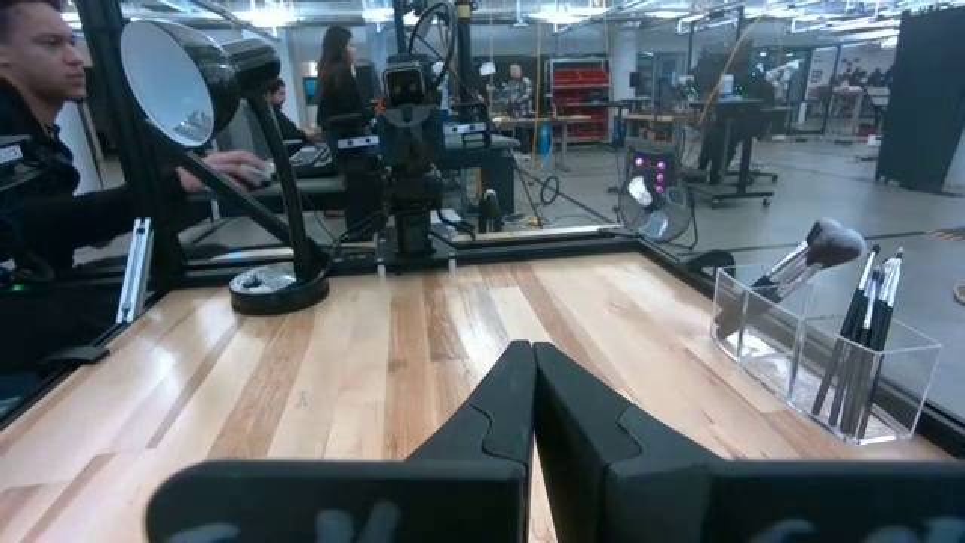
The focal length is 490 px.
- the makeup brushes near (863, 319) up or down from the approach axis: Down.
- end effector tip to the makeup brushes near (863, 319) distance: 37.8 centimetres.
